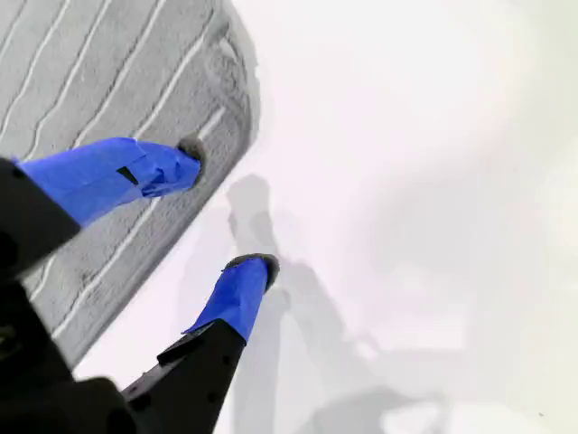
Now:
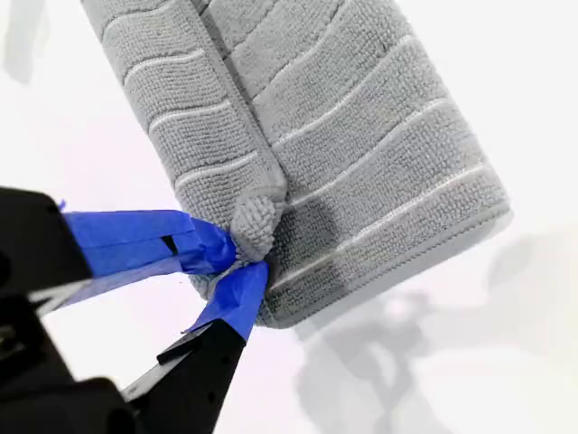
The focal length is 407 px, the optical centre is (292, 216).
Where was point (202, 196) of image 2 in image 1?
out of view
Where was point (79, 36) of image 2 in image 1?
out of view
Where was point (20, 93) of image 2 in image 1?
out of view
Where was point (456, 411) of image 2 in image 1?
out of view
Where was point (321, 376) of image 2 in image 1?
out of view
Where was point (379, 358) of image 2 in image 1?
out of view
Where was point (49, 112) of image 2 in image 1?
out of view
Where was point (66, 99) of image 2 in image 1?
out of view
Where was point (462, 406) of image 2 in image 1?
out of view
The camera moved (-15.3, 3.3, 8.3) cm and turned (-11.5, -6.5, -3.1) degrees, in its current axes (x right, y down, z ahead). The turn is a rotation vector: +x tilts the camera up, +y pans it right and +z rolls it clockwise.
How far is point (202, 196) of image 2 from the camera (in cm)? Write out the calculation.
In image 1: out of view, so can't triangulate
Depth ≈ 14.7 cm
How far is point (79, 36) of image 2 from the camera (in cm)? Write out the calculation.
In image 1: out of view, so can't triangulate
Depth ≈ 26.0 cm
